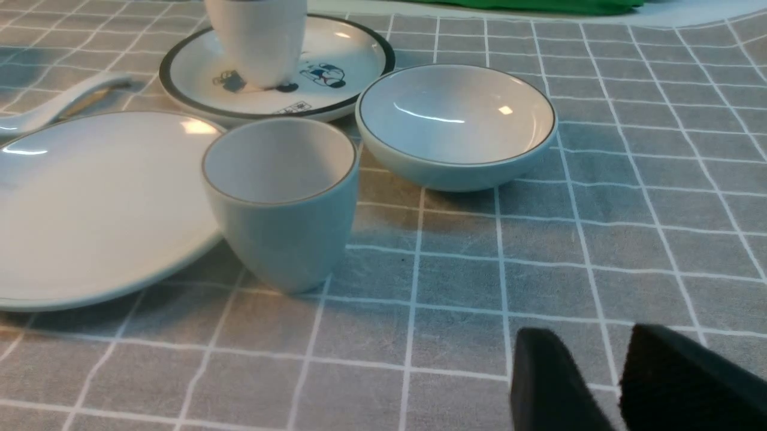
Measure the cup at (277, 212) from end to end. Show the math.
Physical size ~ 8.6 cm
Edges: (273, 285), (283, 117)
Apparent size = sqrt((283 - 273)**2 + (285 - 117)**2) = 168 px
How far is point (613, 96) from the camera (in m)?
0.44
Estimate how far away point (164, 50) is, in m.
0.48
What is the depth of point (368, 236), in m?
0.32
